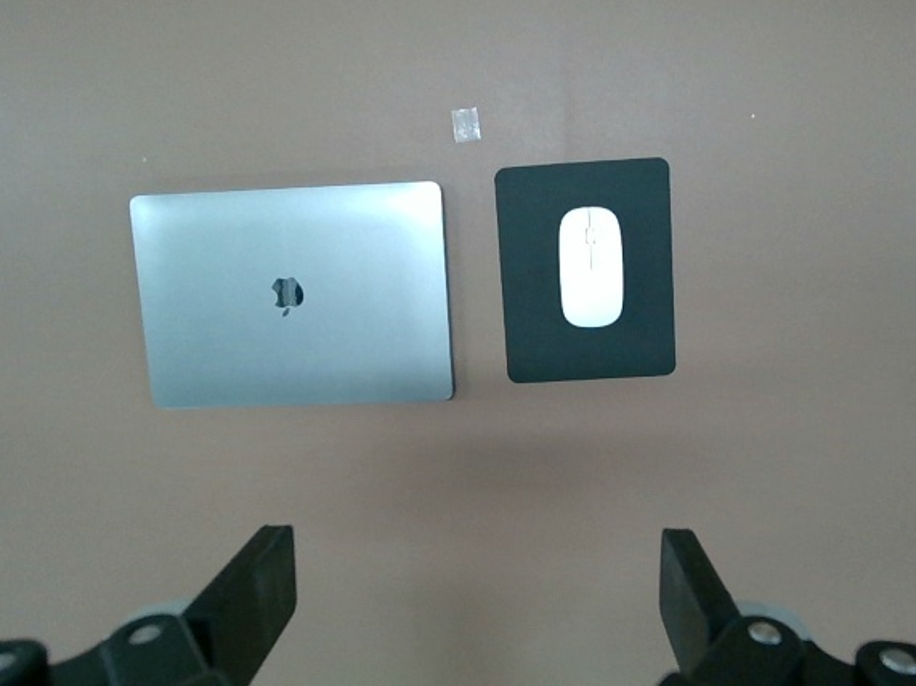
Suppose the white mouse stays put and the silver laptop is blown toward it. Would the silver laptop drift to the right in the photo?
yes

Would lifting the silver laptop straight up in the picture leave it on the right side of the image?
no

